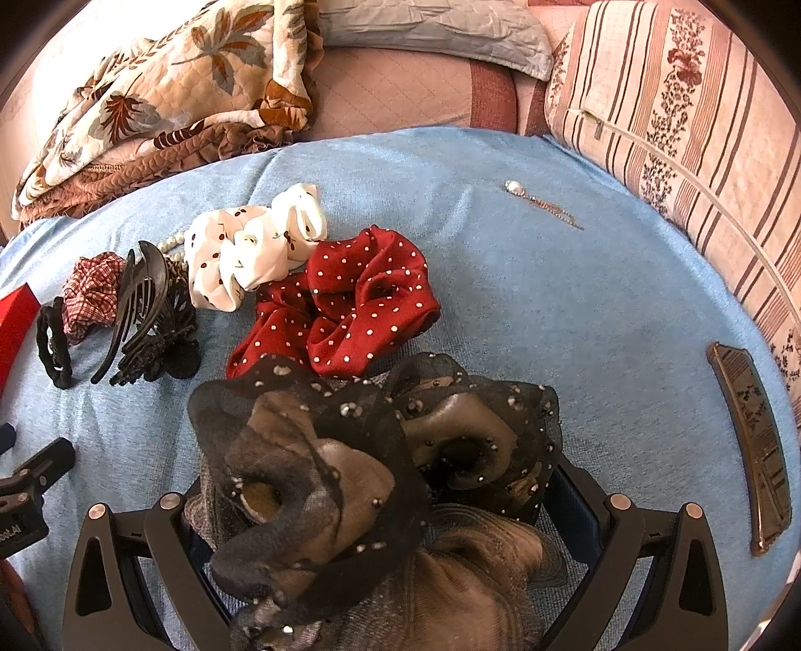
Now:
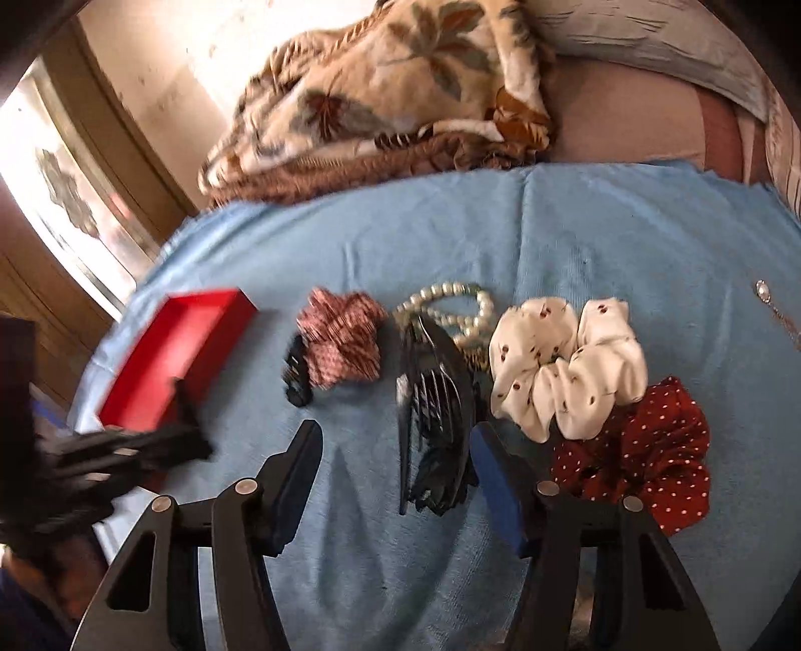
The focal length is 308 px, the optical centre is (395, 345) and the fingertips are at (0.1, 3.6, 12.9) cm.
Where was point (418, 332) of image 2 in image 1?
[137, 255]
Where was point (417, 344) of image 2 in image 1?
[133, 265]
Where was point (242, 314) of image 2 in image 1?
[27, 309]
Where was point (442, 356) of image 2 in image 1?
[149, 264]
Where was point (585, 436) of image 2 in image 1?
[261, 280]
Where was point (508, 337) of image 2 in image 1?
[197, 227]
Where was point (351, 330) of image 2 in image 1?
[94, 278]
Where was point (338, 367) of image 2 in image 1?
[79, 306]
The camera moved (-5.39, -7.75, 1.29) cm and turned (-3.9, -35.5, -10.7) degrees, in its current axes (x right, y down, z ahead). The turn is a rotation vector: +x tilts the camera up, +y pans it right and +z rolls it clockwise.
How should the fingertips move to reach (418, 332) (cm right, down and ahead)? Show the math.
Match in image 1: (137, 255)
Lens distortion: too large to triangulate
Depth by eye ≈ 17.6 cm
Right of the camera = (x - centre x) * depth / focal length = (418 - 395) * 17.6 / 308 = 1.3 cm
Down from the camera = (y - centre y) * depth / focal length = (332 - 345) * 17.6 / 308 = -0.7 cm
From the fingertips = (right, down, depth) - fingertips = (1.3, -0.7, 17.6) - (0.1, 3.6, 12.9) = (1.2, -4.3, 4.7) cm
Between the fingers? no
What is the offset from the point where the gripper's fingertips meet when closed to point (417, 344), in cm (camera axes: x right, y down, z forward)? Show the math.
Match in image 1: (133, 265)
Lens distortion: too large to triangulate
Depth by eye ≈ 17.3 cm
Right of the camera = (x - centre x) * depth / focal length = (417 - 395) * 17.3 / 308 = 1.2 cm
Down from the camera = (y - centre y) * depth / focal length = (344 - 345) * 17.3 / 308 = -0.1 cm
From the fingertips = (right, down, depth) - fingertips = (1.2, -0.1, 17.3) - (0.1, 3.6, 12.9) = (1.1, -3.7, 4.4) cm
Between the fingers? no
